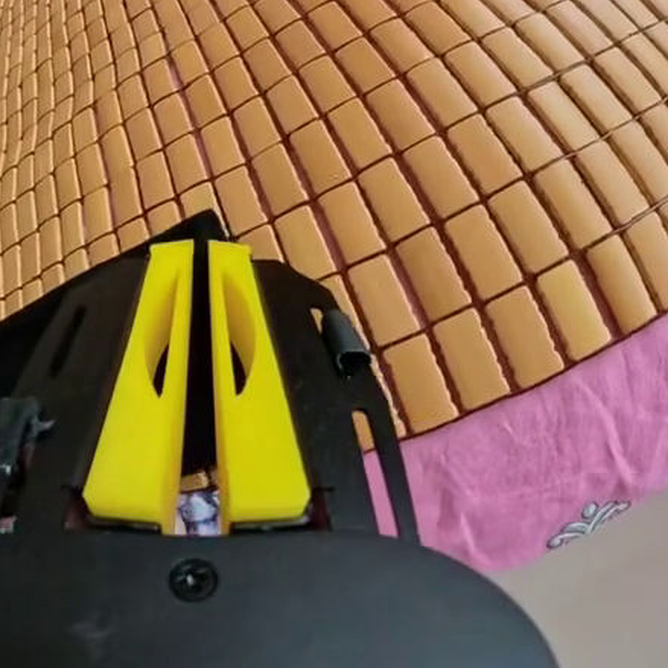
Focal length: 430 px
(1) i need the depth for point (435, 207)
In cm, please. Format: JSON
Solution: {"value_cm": 21.3}
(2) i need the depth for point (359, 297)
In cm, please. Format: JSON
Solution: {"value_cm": 21.9}
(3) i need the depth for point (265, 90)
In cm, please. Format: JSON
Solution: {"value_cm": 24.5}
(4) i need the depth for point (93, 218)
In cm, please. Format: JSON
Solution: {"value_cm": 26.3}
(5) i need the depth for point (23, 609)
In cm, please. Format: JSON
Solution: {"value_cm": 3.9}
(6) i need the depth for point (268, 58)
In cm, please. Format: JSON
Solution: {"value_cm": 24.6}
